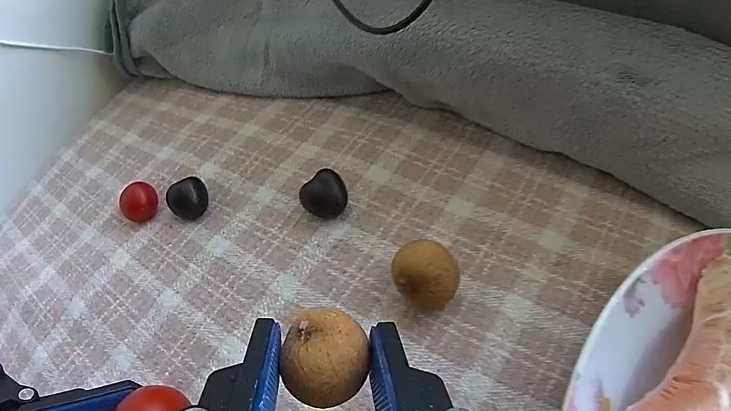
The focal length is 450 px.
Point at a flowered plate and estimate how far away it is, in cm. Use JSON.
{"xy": [607, 343], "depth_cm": 12.6}
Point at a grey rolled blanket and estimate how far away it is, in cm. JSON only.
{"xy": [462, 68], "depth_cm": 20.8}
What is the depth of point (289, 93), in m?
0.293
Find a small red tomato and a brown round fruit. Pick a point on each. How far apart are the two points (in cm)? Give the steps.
Small red tomato: at (139, 202), depth ~ 25.1 cm
Brown round fruit: at (326, 357), depth ~ 11.2 cm
Gap in the image plane ~ 11.8 cm
Depth gap = 25.1 - 11.2 = 13.9 cm
Total distance = sqrt(gap in the image plane**2 + depth gap**2) = sqrt(11.8**2 + 13.9**2) = 18.2 cm
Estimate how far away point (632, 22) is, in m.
0.161
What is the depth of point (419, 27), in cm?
21.3
